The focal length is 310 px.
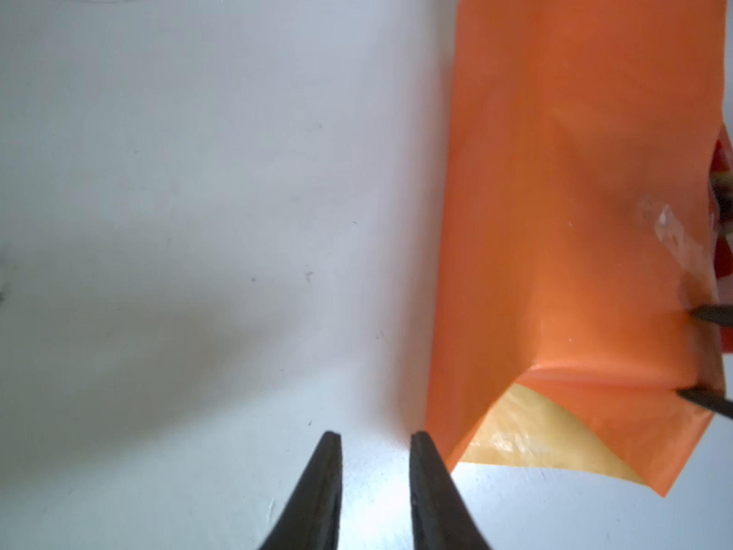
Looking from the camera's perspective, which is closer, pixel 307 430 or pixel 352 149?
pixel 307 430

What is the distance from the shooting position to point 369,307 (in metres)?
0.180

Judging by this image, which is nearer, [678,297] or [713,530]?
[678,297]

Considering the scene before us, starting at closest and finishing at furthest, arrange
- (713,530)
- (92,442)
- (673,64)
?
(92,442) < (673,64) < (713,530)

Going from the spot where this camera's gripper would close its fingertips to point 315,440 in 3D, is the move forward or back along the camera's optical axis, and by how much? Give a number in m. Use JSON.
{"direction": "forward", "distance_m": 0.066}

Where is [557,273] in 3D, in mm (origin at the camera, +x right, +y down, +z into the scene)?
(84, -1, 132)

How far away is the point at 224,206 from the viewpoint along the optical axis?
0.547ft

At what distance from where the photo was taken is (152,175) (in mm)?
159

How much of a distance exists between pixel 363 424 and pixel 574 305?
119mm

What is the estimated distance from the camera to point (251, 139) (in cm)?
17.8

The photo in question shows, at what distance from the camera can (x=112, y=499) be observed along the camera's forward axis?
5.23 inches

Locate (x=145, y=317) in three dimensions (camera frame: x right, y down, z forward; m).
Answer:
(-0.103, 0.019, 0.148)

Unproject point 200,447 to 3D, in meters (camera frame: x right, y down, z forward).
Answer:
(-0.077, 0.074, 0.145)

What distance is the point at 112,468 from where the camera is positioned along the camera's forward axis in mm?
135

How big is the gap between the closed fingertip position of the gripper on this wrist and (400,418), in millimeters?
86

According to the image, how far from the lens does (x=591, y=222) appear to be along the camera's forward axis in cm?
14.0

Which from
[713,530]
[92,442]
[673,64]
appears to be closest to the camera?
[92,442]

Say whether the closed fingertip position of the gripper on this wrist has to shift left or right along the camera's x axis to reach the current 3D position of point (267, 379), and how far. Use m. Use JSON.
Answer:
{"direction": "left", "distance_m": 0.053}

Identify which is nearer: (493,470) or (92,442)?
(92,442)

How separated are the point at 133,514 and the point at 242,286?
0.100m

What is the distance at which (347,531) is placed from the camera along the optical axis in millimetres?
157

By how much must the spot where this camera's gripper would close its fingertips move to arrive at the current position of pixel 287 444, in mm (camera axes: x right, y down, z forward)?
(-42, 29, 62)

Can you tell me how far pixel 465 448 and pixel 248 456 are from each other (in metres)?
0.103

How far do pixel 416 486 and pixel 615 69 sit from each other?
0.208 m

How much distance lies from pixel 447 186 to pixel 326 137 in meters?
0.084

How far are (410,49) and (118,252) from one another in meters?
0.221

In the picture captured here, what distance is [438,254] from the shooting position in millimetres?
198
